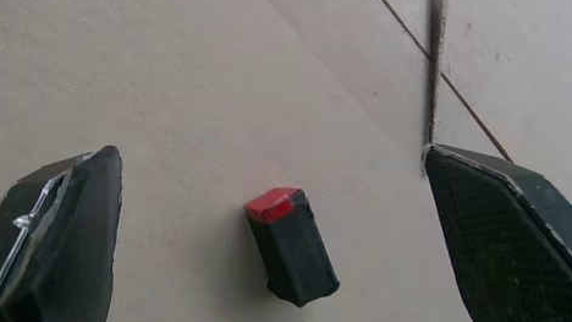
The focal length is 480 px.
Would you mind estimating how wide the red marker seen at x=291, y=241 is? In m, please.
0.019 meters
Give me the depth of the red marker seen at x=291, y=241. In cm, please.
13.9 centimeters
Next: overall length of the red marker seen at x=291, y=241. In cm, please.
3.4 centimeters
